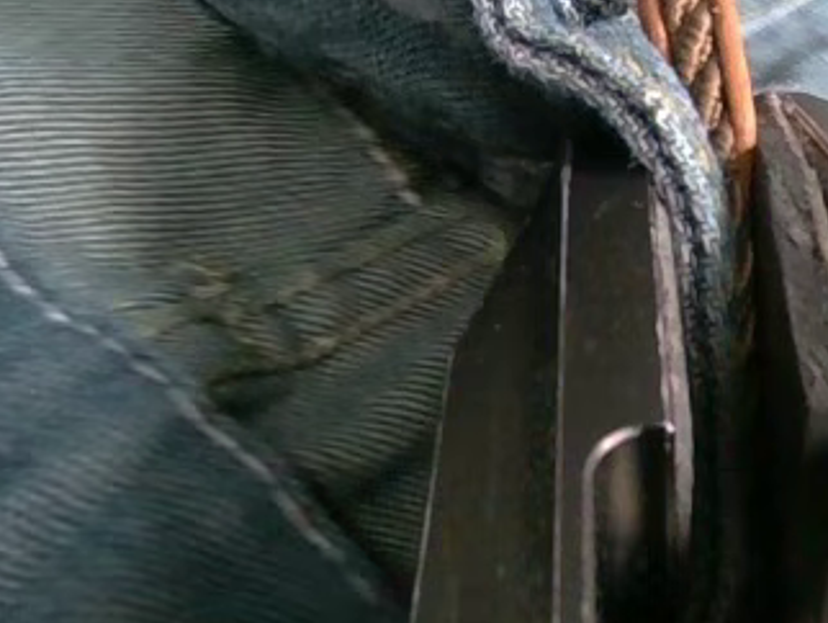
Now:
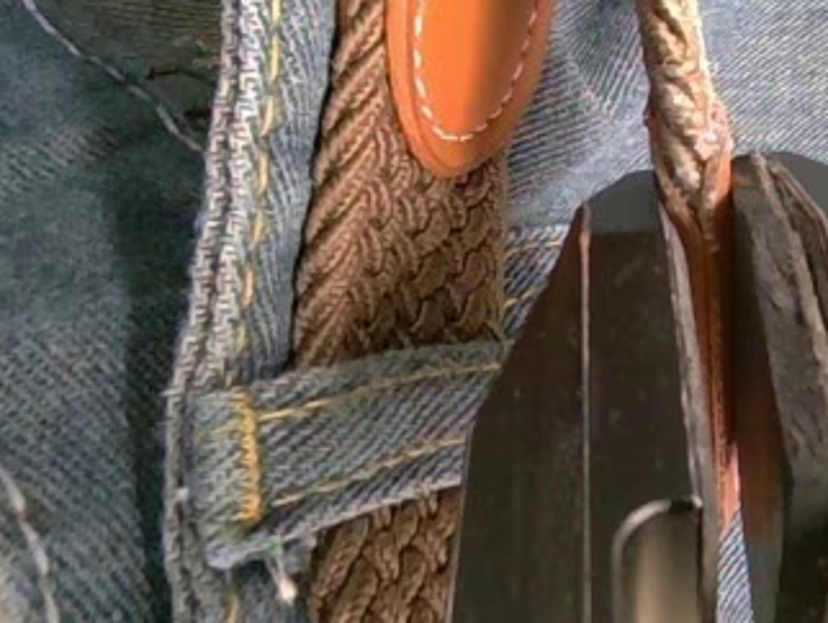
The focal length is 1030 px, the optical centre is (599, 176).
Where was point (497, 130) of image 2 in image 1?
hidden
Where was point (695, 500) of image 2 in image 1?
on the gripper
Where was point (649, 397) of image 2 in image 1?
on the gripper
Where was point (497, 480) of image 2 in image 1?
on the gripper
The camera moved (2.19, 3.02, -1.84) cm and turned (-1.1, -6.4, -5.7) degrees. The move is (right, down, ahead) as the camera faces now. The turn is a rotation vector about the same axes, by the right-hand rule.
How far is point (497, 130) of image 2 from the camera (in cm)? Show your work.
In image 1: hidden, so can't triangulate
Depth by eye ≈ 11.4 cm
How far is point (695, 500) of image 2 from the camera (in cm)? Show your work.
In image 1: it moves with the camera, so can't triangulate
Depth by eye ≈ 5.7 cm
